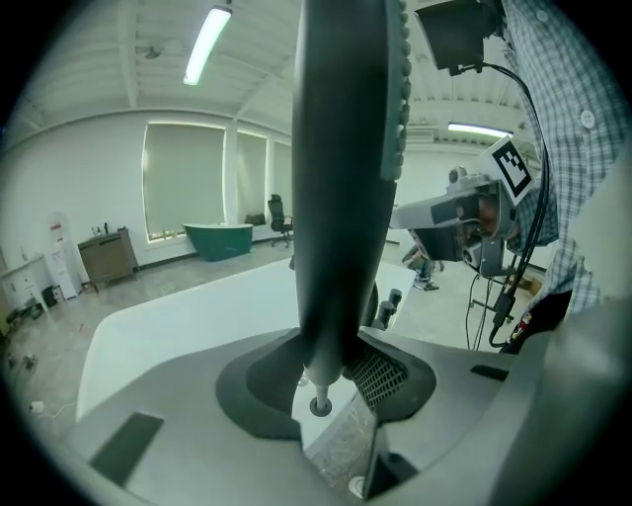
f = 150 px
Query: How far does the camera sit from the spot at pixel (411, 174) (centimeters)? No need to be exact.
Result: It's 332cm away.
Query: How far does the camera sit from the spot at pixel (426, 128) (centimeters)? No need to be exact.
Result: It's 219cm away.
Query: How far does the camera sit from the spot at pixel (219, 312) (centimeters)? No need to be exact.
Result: It's 49cm away.
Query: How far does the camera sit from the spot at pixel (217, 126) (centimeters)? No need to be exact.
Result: It's 223cm away.
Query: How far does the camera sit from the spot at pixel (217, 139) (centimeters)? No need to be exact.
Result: It's 236cm away.
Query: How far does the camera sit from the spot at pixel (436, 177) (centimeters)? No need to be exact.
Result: It's 293cm away.
